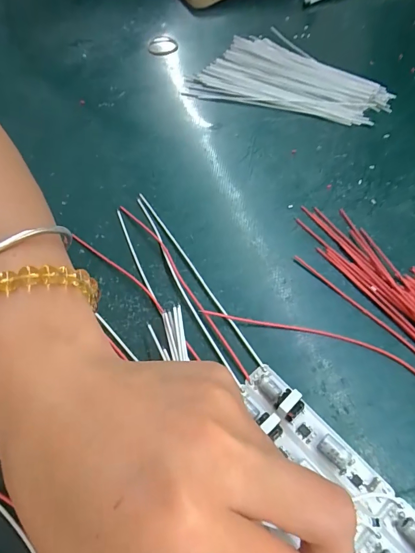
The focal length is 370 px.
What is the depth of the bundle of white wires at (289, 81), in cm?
29.9
